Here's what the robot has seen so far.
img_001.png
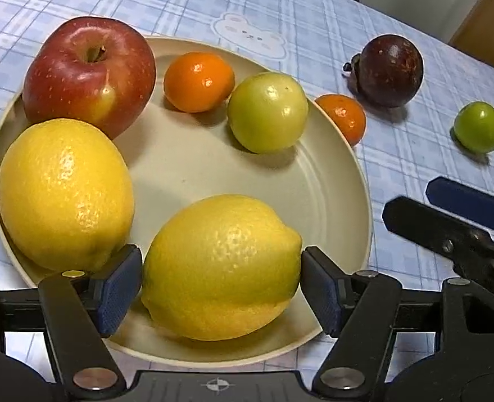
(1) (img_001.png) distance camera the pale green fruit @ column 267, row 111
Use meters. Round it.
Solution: 0.22 m
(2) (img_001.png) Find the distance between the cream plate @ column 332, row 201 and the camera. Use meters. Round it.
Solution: 0.24 m
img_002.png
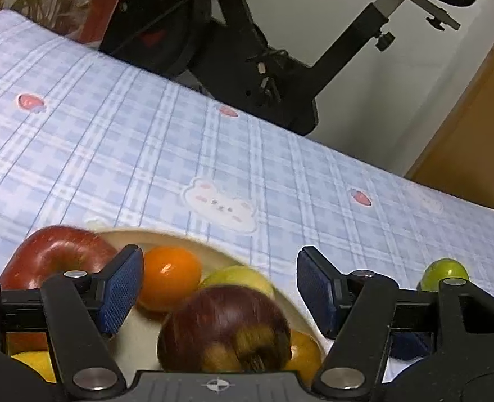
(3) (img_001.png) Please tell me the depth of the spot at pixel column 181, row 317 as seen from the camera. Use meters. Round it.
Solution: 0.14 m
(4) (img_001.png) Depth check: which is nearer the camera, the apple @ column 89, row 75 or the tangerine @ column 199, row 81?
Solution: the apple
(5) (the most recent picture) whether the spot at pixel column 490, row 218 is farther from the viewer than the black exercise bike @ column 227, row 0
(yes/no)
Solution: no
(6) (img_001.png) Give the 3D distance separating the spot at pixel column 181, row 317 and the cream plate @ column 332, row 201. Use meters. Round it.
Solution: 0.13 m
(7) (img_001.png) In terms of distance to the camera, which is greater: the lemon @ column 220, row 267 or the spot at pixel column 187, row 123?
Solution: the spot at pixel column 187, row 123
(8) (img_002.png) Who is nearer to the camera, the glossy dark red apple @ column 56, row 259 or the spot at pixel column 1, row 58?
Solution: the glossy dark red apple @ column 56, row 259
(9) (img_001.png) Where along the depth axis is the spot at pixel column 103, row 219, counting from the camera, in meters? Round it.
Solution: 0.14 m
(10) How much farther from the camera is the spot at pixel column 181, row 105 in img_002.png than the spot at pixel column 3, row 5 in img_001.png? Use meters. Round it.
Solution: 0.19 m
